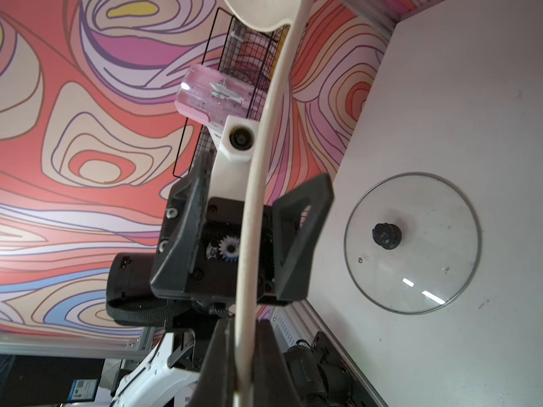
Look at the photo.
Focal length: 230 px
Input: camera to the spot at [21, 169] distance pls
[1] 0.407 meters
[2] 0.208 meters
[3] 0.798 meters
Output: [1] 0.407 meters
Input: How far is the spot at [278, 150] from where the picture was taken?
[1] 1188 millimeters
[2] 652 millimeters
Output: [2] 652 millimeters
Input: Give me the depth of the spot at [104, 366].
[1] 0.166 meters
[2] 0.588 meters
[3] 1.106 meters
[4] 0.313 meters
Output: [2] 0.588 meters
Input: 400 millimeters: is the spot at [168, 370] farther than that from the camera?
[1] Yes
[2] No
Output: [2] No
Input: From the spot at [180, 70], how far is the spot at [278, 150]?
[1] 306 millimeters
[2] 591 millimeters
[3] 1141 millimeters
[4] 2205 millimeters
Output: [1] 306 millimeters
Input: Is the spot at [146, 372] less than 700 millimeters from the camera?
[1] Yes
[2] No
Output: [1] Yes
